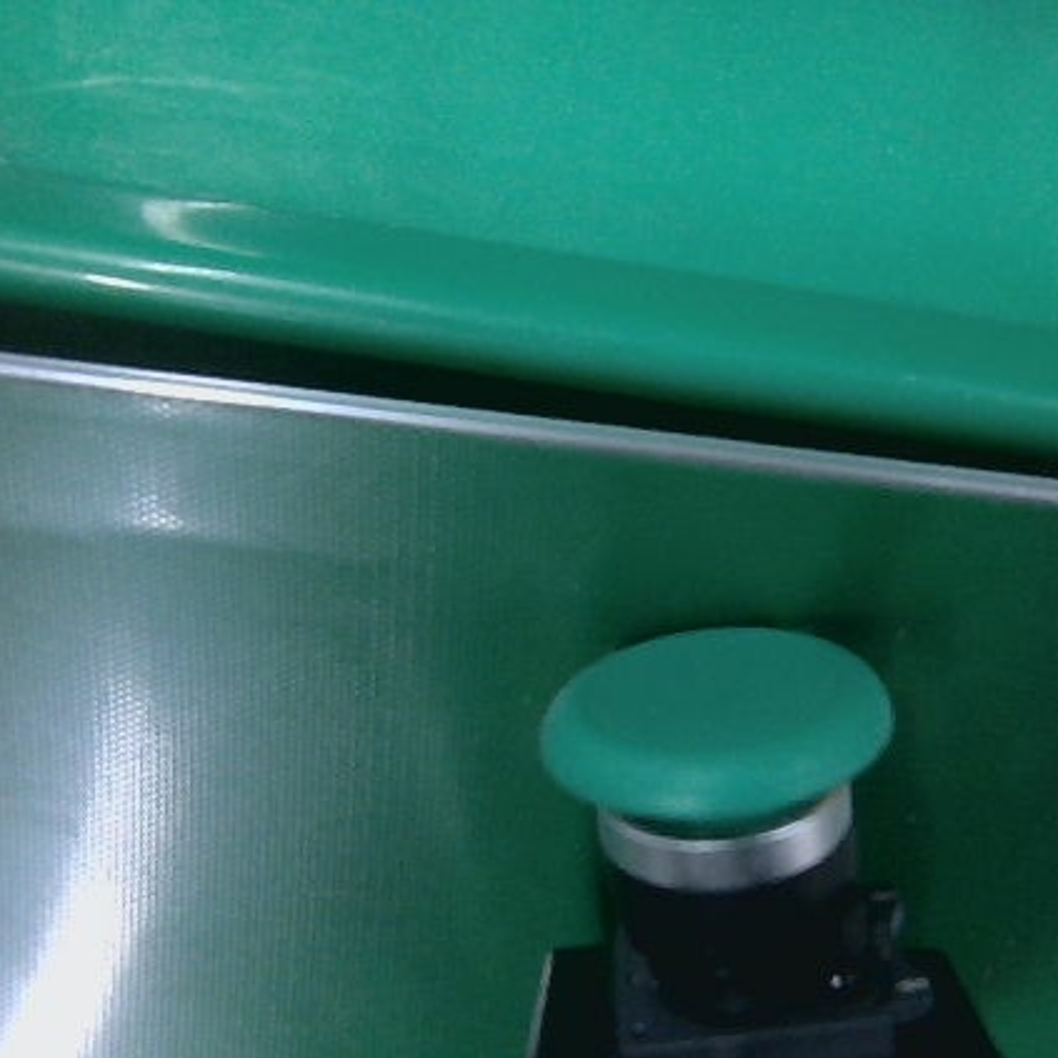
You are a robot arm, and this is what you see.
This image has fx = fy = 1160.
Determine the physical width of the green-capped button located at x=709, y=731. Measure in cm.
3.9

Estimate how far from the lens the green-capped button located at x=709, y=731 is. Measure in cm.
12.7

